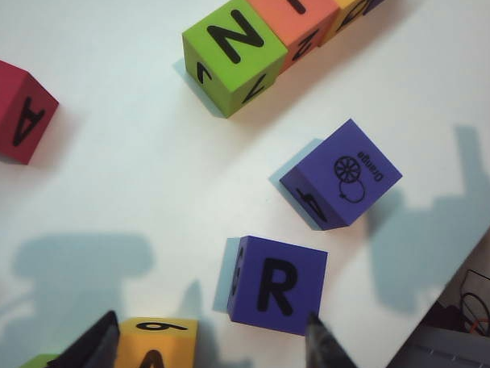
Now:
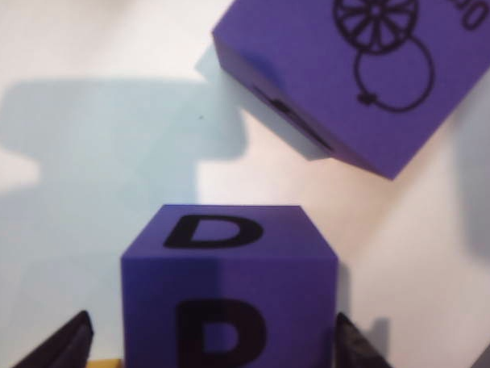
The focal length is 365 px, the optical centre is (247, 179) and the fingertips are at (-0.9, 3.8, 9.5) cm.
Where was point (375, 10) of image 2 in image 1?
[346, 169]
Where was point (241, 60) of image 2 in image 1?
[296, 177]
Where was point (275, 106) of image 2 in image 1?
[303, 199]
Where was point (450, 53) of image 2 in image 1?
[370, 187]
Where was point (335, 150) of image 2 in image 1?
[327, 220]
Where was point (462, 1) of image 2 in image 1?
[374, 172]
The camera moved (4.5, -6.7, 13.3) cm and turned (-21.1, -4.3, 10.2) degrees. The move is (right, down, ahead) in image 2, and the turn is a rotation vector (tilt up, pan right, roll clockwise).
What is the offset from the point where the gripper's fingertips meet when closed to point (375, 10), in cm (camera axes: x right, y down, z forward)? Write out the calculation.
In image 1: (346, 169)
Lens distortion: small
Corrected for the turn = (346, 169) rotated by (21.1, 4.3, -10.2) degrees = (370, 2)
Parallax in y = 2 - 10 = -8 px, too small to triangulate
Depth by eye ~ 7.5 cm
Right of the camera = (x - centre x) * depth / focal length = (375 - 247) * 7.5 / 365 = 2.6 cm
Down from the camera = (y - centre y) * depth / focal length = (10 - 179) * 7.5 / 365 = -3.5 cm
From the fingertips = (right, down, depth) - fingertips = (2.6, -3.5, 7.5) - (-0.9, 3.8, 9.5) = (3.5, -7.3, -2.0) cm
Would closing now pinch that exact spot? no
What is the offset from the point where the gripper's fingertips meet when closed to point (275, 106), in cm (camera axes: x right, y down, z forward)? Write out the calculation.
In image 1: (303, 199)
Lens distortion: small
Corrected for the turn = (303, 199) rotated by (21.1, 4.3, -10.2) degrees = (326, 47)
Parallax in y = 47 - 106 = -59 px
Pixels from centre = 47 - 179 = -132 px
Depth = (focal length * move down - pixels from centre * move ahead) / parallax = (365 * (-6.7) - (-132) * 13.3) / (-59) = (-2445.5 - (-1755.6)) / (-59) = -689.9 / (-59) = 11.7 cm
Right of the camera = (x - centre x) * depth / focal length = (275 - 247) * 11.7 / 365 = 0.9 cm
Down from the camera = (y - centre y) * depth / focal length = (106 - 179) * 11.7 / 365 = -2.3 cm
From the fingertips = (right, down, depth) - fingertips = (0.9, -2.3, 11.7) - (-0.9, 3.8, 9.5) = (1.8, -6.1, 2.2) cm
Would closing now pinch that exact spot? no
